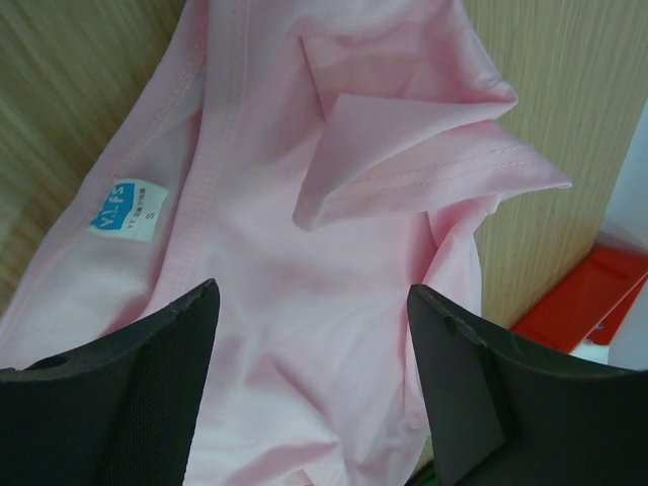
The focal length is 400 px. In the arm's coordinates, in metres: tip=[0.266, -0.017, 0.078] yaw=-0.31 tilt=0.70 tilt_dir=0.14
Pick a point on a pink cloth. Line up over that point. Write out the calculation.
Pink cloth: at (322, 142)
Spot straight below the gripper: (233, 220)
Offset right in the image ≈ 0.031 m
Offset up in the image ≈ 0.040 m
Image right, in the arm's axes = (cos(yaw), sin(yaw)) = (cos(-0.31), sin(-0.31)) = (0.952, -0.305)
Image up, in the arm's axes = (-sin(yaw), cos(yaw)) = (0.305, 0.952)
Move = offset right * image right + offset up * image up = 0.031 * (0.952, -0.305) + 0.040 * (0.305, 0.952) = (0.042, 0.029) m
New position = tip + move = (0.266, -0.017) + (0.042, 0.029) = (0.308, 0.012) m
Length of the move = sqrt(0.042^2 + 0.029^2) = 0.051 m
Lined up before the move (within 0.02 m)? 0.051 >= 0.02, so no
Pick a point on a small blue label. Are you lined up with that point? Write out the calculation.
Small blue label: at (111, 218)
Spot straight below the gripper: (233, 220)
Offset right in the image ≈ -0.052 m
Offset up in the image ≈ 0.021 m
Image right, in the arm's axes = (cos(yaw), sin(yaw)) = (cos(-0.31), sin(-0.31)) = (0.952, -0.305)
Image up, in the arm's axes = (-sin(yaw), cos(yaw)) = (0.305, 0.952)
Move = offset right * image right + offset up * image up = -0.052 * (0.952, -0.305) + 0.021 * (0.305, 0.952) = (-0.043, 0.036) m
New position = tip + move = (0.266, -0.017) + (-0.043, 0.036) = (0.223, 0.019) m
Length of the move = sqrt((-0.043)^2 + 0.036^2) = 0.056 m
Lined up (within 0.02 m)? 0.056 >= 0.02, so no
